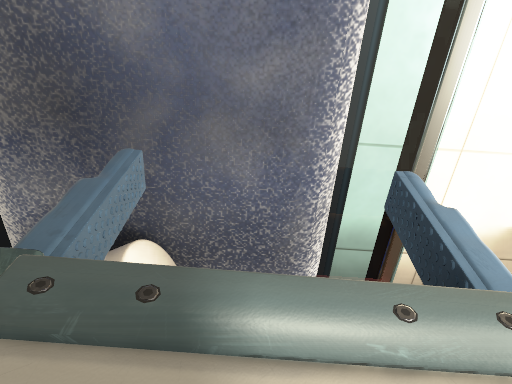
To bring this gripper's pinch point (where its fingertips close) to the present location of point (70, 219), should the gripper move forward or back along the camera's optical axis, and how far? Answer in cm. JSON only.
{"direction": "back", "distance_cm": 5.5}

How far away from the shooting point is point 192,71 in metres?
0.189

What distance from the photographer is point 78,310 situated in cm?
6.5

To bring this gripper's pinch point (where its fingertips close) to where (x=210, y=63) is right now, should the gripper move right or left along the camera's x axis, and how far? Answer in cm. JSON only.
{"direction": "left", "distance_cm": 2.9}

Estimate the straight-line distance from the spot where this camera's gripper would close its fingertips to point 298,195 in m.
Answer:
0.066

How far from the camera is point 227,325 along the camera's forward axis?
0.065 metres

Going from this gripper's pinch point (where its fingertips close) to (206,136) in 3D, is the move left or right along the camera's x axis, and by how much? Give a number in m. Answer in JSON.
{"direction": "left", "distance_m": 0.034}

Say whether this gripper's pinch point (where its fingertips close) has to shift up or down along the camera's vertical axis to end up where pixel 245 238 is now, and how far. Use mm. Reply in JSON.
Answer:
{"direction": "down", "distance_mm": 37}

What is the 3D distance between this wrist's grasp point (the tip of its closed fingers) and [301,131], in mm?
53

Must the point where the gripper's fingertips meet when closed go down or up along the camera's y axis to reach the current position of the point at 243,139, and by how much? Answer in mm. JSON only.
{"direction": "up", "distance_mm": 25}

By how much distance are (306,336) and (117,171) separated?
103mm

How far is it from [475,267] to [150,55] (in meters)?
0.170

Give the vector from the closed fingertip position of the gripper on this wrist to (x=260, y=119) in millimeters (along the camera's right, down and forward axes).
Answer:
(-3, -35, 37)

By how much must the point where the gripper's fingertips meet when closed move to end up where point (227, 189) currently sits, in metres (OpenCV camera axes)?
(-0.023, 0.004, 0.061)

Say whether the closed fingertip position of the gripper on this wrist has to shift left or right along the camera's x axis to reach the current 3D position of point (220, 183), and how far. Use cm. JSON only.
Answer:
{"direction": "left", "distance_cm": 2.7}

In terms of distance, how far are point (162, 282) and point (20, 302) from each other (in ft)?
0.083

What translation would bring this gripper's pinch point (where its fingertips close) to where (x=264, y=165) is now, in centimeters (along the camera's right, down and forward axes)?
(0.0, -1.0, 5.2)

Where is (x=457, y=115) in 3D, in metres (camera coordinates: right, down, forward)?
(0.643, -0.244, 1.149)

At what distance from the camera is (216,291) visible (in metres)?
0.072

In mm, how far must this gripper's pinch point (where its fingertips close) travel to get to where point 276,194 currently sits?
62
